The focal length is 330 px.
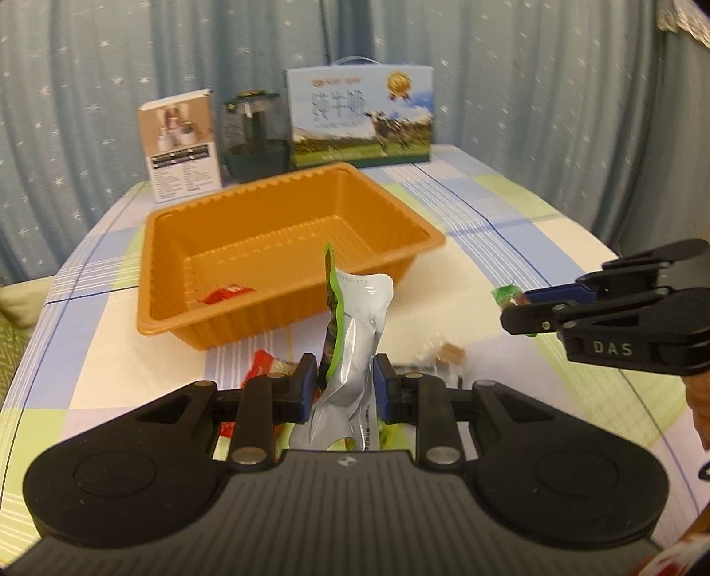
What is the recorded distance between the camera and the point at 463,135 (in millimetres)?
829

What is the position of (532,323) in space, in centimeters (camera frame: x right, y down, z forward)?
(11.4, 2.6, 17.9)

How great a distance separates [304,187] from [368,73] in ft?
0.92

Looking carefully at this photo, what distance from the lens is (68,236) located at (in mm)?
725

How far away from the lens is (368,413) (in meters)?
0.14

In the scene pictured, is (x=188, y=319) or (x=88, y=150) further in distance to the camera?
(x=88, y=150)

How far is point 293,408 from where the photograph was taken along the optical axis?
0.09 meters

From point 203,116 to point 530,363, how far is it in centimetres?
58.6

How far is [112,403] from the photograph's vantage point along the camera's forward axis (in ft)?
0.73

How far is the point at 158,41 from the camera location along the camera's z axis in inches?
20.31

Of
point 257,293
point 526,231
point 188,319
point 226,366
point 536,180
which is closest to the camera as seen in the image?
point 188,319

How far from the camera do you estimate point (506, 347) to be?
0.27 meters

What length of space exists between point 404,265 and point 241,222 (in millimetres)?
214

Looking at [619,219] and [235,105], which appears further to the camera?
[619,219]

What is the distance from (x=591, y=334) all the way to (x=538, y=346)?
0.544ft

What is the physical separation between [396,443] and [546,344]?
17.5cm

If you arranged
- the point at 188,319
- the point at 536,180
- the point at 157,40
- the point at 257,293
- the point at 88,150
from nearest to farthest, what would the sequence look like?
the point at 188,319 < the point at 257,293 < the point at 157,40 < the point at 88,150 < the point at 536,180

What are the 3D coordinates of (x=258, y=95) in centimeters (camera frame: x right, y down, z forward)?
(-15.2, -31.9, 49.6)

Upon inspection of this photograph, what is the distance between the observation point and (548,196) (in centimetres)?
105.0

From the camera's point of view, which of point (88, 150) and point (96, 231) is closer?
point (96, 231)

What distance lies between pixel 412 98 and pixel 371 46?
0.22m

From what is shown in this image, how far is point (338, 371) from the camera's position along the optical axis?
13.6 centimetres

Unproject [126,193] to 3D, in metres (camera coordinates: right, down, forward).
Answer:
(-0.489, -0.192, 0.603)
